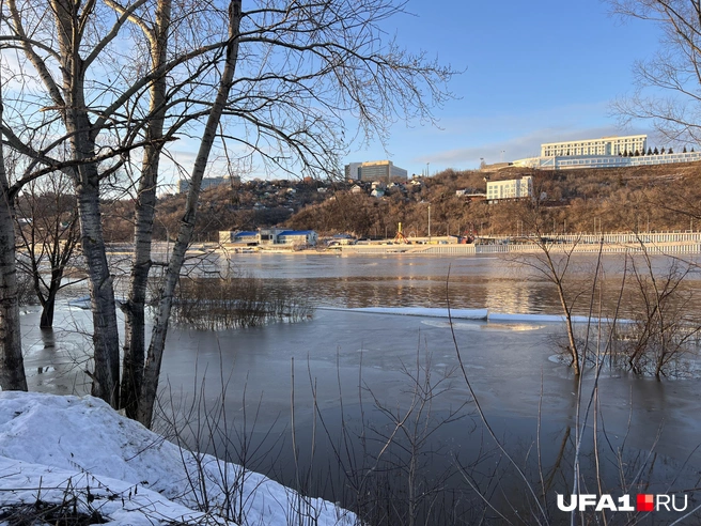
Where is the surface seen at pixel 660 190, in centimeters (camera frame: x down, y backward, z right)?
(-136, -870, 584)

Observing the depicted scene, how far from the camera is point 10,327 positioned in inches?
169

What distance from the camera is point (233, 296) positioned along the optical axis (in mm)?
17125

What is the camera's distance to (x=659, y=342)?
28.3ft

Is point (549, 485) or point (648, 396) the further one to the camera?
point (648, 396)

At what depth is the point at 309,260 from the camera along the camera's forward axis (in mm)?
66438

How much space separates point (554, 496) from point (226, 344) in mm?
9151

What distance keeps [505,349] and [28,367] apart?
10136mm

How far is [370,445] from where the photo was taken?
5691 mm

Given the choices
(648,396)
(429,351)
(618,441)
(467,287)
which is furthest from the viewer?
(467,287)

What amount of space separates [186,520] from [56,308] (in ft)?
64.3

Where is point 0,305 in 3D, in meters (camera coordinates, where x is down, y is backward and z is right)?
(0.38, -4.21, -3.18)

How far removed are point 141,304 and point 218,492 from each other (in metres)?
3.02

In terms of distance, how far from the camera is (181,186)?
16.8 ft

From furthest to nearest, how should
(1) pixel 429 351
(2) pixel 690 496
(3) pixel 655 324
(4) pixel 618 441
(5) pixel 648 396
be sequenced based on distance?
1. (1) pixel 429 351
2. (3) pixel 655 324
3. (5) pixel 648 396
4. (4) pixel 618 441
5. (2) pixel 690 496

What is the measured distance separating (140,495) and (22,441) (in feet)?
3.88

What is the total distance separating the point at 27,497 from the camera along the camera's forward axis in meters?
1.88

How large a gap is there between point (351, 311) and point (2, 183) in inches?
560

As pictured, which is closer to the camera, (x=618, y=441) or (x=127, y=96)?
(x=127, y=96)

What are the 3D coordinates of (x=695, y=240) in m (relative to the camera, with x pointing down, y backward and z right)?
(-3.48, -70.12, 52.25)

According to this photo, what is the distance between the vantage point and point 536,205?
27.8ft

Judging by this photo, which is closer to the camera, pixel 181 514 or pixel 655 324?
pixel 181 514

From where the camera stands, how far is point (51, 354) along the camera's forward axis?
1022 centimetres
